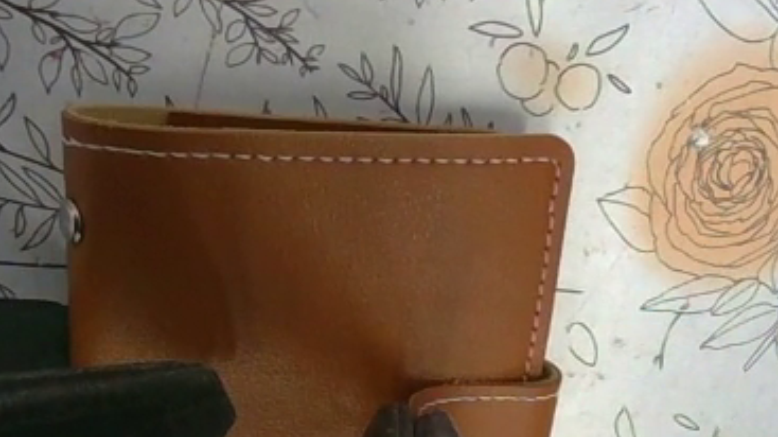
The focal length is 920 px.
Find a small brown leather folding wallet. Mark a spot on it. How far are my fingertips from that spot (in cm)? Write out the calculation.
Where the fingertips would meet: at (415, 431), depth ≈ 14.9 cm
Small brown leather folding wallet: at (321, 255), depth ≈ 14.0 cm
Forward = object depth - fingertip depth = 14.0 - 14.9 = -0.9 cm
Right of the fingertips ≈ -1.4 cm
Down from the fingertips ≈ -2.8 cm
Total distance = sqrt(forward^2 + right^2 + down^2) = sqrt((-0.9)^2 + (-1.4)^2 + (-2.8)^2) = 3.3 cm
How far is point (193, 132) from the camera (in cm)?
12.9
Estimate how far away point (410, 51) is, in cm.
14.8
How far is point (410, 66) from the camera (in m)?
0.15
